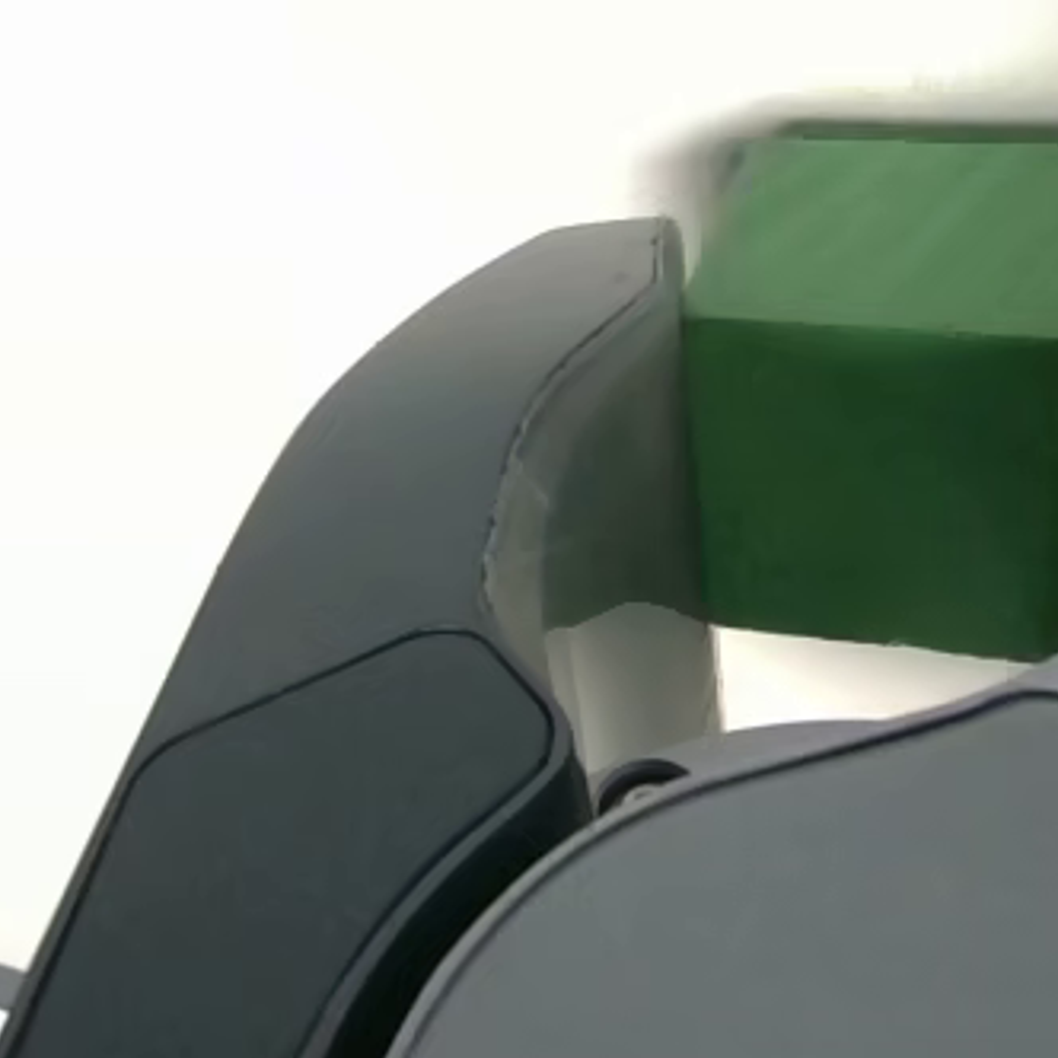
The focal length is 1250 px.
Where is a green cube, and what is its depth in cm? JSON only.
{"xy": [903, 301], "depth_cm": 11.2}
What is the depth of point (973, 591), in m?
0.120
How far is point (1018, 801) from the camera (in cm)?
5.8
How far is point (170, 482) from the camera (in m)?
0.217
